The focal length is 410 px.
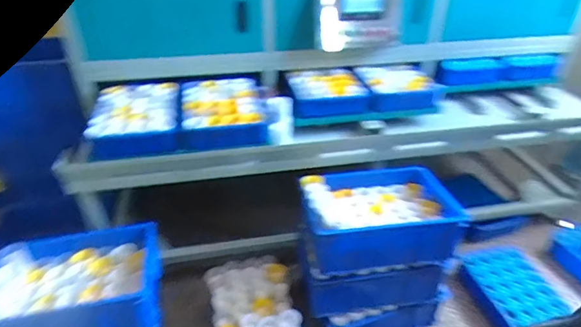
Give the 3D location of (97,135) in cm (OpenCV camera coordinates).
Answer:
(-63.5, -9.2, 134.5)

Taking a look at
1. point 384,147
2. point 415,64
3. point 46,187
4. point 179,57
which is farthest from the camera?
point 415,64

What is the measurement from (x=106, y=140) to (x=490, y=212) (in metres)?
1.649

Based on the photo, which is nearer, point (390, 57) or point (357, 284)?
point (357, 284)

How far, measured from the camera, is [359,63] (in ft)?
6.670

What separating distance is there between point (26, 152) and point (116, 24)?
29.26 inches

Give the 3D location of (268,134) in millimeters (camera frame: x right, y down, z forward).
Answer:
(-76, -102, 1444)

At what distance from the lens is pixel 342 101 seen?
161.0 cm

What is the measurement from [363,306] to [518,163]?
1.311 m

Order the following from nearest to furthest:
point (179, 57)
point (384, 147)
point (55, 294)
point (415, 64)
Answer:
point (55, 294) < point (384, 147) < point (179, 57) < point (415, 64)

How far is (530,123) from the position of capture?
171.2 centimetres

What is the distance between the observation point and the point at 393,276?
1.330m

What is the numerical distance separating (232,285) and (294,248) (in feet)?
1.051

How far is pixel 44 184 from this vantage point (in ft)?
6.247

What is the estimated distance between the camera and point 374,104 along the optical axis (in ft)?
5.385

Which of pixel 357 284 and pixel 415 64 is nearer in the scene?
pixel 357 284

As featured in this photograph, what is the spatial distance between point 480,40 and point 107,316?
2.043 m

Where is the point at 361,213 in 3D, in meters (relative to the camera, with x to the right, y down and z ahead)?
(0.241, 0.170, 1.389)

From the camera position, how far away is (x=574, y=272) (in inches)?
69.20

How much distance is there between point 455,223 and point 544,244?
97.9 centimetres

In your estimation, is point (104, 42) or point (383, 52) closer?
point (104, 42)

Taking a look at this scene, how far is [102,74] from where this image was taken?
166.7 centimetres

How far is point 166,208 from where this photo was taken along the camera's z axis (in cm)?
182.6
